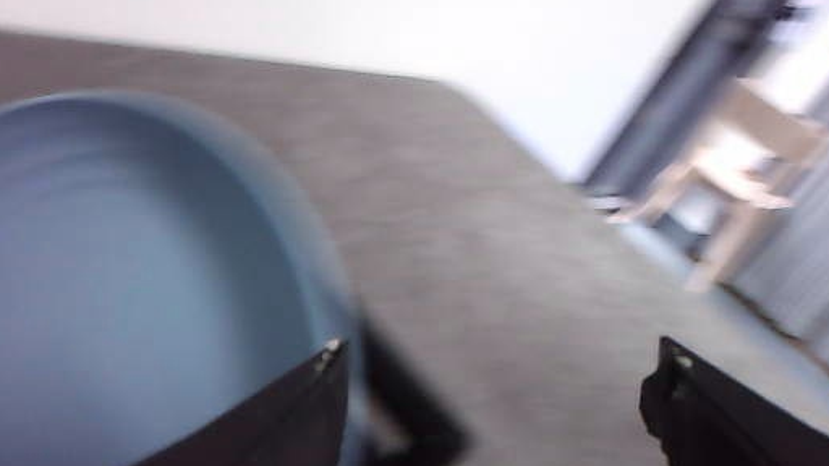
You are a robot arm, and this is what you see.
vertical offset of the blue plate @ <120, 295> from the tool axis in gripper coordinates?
4 cm down
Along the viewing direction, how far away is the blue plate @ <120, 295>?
roughly 24 cm
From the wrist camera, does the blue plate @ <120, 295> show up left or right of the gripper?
left
